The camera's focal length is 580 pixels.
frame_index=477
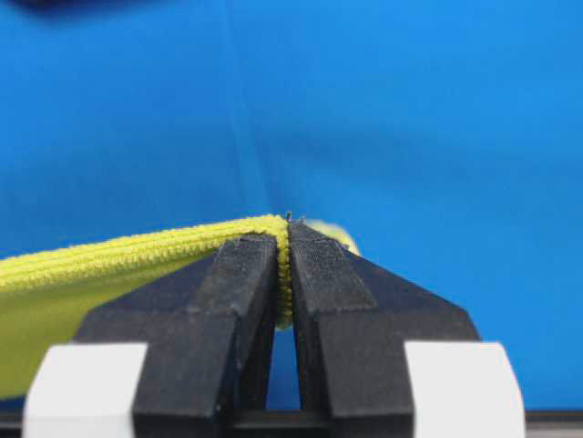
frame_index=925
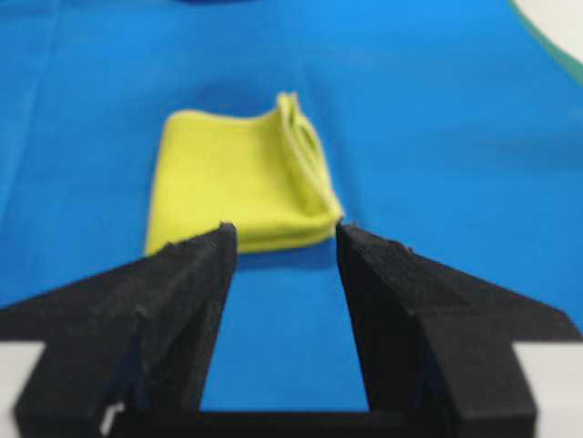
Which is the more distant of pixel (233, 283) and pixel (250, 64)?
Pixel (250, 64).
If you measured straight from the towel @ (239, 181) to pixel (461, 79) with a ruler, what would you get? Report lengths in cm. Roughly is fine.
23 cm.
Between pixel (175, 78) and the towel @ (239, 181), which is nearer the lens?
The towel @ (239, 181).
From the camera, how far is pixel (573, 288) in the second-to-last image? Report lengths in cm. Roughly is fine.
18 cm.
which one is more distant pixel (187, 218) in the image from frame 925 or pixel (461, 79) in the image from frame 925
Pixel (461, 79) in the image from frame 925.
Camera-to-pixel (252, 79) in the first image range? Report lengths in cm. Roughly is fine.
22 cm.
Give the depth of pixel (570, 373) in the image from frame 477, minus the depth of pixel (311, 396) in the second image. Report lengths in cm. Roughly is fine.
-17 cm.
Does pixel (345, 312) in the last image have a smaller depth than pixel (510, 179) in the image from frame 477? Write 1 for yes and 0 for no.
0
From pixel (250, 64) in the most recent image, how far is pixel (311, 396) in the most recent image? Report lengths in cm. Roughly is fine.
33 cm.
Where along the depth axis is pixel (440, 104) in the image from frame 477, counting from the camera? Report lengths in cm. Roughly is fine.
21 cm.
